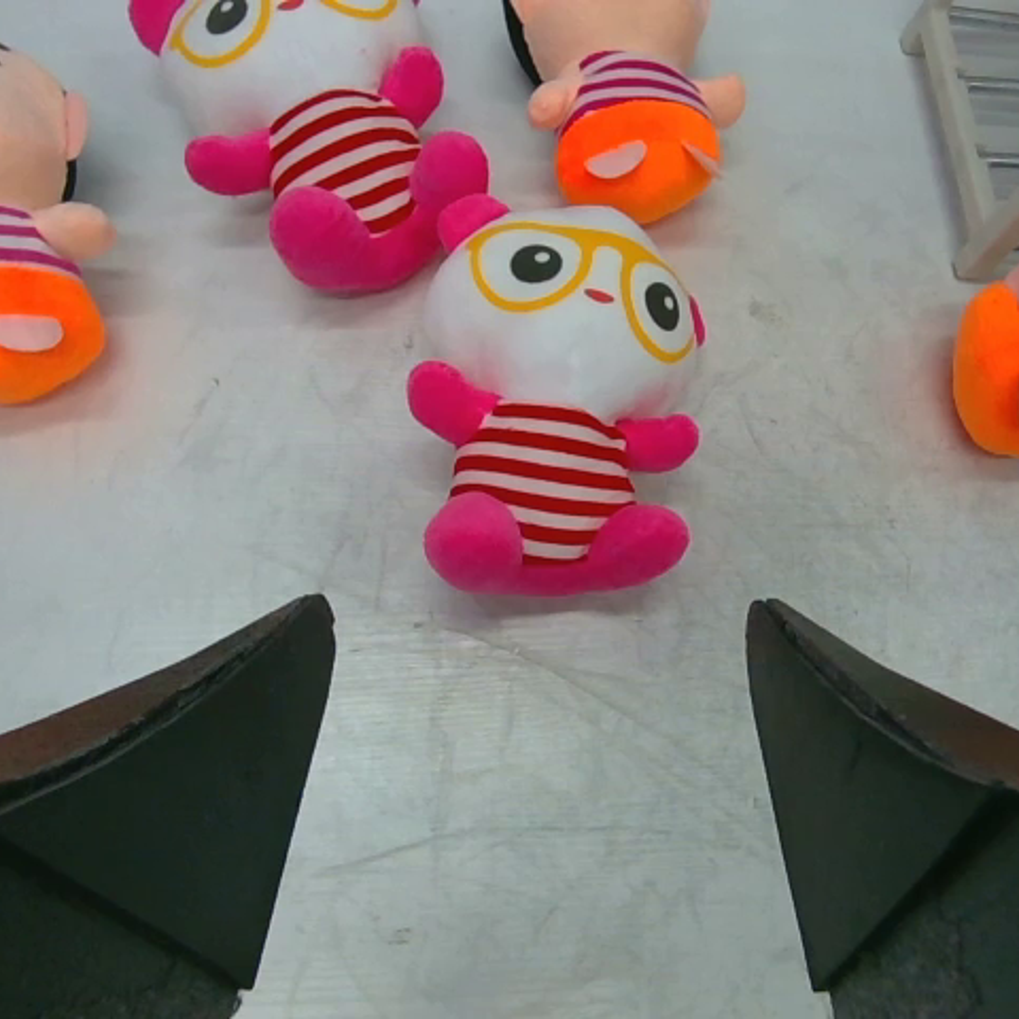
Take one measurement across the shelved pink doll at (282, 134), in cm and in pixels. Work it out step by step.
Real size ≈ 13.2 cm
Opposite edges: (192, 174), (439, 66)
Size in pixels = √((439 - 192)² + (174 - 66)²) = 270 px
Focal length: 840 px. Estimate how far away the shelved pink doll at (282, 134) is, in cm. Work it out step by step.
Depth = focal length × real size / size in pixels = 840 × 13.2 / 270 = 41.1 cm
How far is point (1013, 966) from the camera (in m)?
0.064
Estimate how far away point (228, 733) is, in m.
0.103
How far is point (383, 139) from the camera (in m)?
0.394
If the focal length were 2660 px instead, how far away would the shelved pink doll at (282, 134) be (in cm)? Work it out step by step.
Depth = focal length × real size / size in pixels = 2660 × 13.2 / 270 = 130.0 cm
